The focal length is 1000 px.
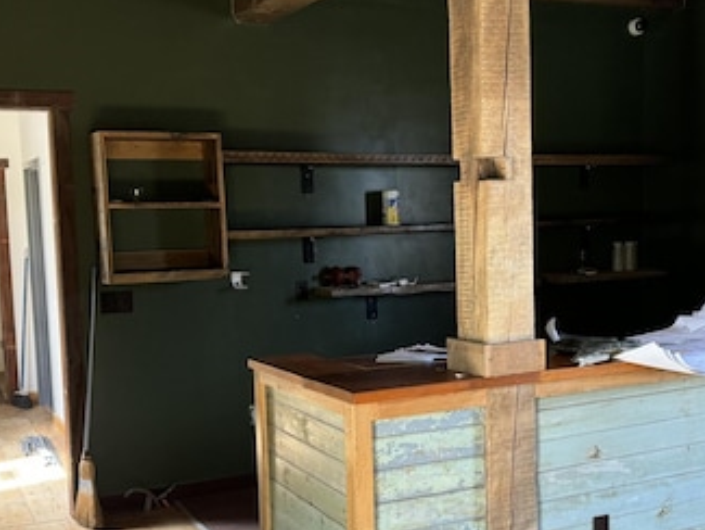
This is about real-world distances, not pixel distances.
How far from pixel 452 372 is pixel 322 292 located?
6.79 feet

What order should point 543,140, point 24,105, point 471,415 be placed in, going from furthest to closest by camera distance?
point 543,140
point 24,105
point 471,415

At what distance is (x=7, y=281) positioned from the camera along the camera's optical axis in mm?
8173

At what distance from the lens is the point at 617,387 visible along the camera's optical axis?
10.7ft

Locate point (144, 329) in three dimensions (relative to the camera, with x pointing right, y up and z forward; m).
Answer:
(-1.00, -0.31, 4.96)

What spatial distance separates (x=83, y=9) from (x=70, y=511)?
235cm

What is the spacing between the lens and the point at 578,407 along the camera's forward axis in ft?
10.5

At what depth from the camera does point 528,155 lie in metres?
3.14

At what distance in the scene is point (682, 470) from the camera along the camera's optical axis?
3.37 m

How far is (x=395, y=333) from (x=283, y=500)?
2.08 metres

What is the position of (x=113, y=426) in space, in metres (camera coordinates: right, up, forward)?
(-1.15, -0.79, 4.94)

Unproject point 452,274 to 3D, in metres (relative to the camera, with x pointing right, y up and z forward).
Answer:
(0.56, -0.06, 5.54)

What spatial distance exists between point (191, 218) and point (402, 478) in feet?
8.04

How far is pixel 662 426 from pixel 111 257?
2.68 meters

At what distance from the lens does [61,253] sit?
478 cm

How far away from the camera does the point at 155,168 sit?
4.94 meters

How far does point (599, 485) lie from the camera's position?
10.6 feet

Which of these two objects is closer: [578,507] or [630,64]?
[578,507]

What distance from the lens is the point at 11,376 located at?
26.7ft

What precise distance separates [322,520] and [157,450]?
6.74 ft

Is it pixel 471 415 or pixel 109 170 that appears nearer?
pixel 471 415

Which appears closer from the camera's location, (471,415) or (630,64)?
(471,415)

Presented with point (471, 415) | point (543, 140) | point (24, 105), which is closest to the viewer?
point (471, 415)
